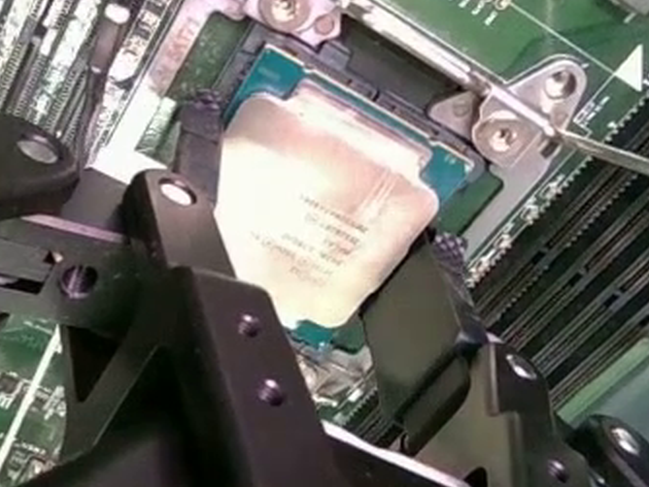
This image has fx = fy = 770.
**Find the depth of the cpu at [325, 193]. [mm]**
143

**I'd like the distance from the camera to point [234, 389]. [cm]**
7.4

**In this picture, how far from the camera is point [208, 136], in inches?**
5.1

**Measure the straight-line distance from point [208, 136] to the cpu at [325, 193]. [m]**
0.025

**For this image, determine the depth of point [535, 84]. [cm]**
14.4

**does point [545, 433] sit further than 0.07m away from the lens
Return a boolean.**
true

